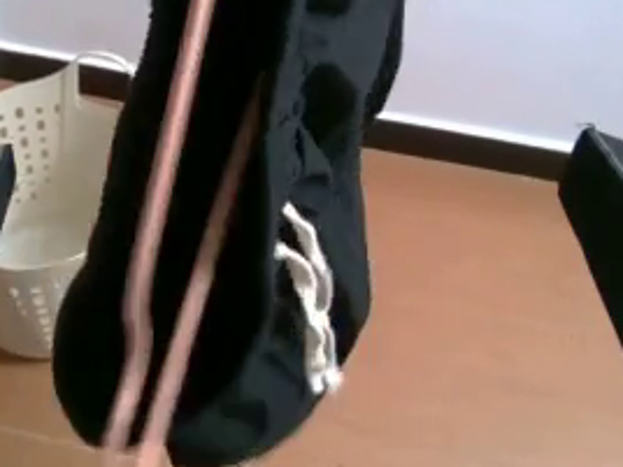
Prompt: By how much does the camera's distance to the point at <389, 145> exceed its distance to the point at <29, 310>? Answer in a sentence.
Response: The point at <389, 145> sits 0.64 metres further back.

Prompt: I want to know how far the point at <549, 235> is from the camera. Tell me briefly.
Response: Around 1.63 metres.

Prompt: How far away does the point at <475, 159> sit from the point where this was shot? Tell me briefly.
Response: 1.75 metres or so.

